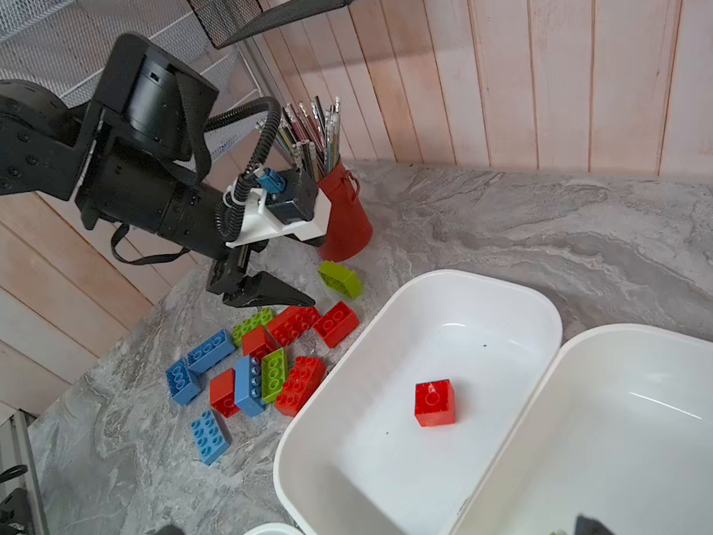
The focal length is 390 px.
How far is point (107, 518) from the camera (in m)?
0.452
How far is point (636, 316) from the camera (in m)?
0.349
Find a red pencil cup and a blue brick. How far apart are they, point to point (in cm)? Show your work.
Red pencil cup: pixel (348, 231), depth ≈ 55.7 cm
Blue brick: pixel (215, 347), depth ≈ 53.7 cm
Gap in the image plane ≈ 23.6 cm
Depth gap = 55.7 - 53.7 = 2.0 cm
Distance = √(gap in the image plane² + depth gap²) = √(23.6² + 2.0²) = 23.7 cm
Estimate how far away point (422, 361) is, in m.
0.407
